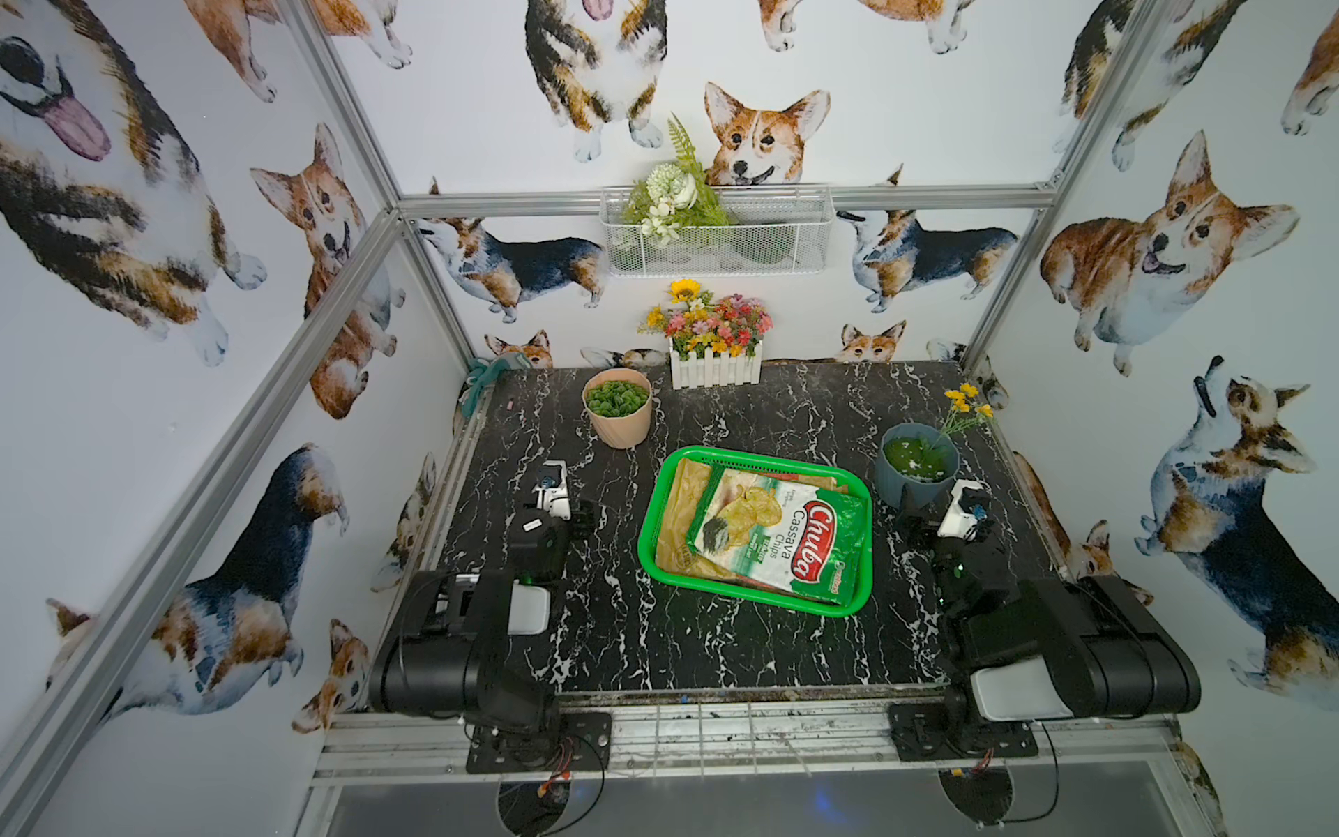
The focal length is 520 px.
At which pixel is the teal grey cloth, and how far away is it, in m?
(493, 391), 1.212 m
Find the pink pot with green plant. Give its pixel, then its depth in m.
(618, 402), 1.019 m
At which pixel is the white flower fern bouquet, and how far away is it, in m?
(673, 198), 0.798 m
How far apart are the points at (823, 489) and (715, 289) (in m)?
0.48
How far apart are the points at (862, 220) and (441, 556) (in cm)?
100.9
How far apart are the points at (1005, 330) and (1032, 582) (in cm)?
81.8
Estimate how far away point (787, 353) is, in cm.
127.3
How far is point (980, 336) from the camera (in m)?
1.20
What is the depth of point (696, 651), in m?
0.84
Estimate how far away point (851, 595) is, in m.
0.79
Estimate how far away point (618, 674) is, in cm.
81.6
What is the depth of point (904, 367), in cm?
124.8
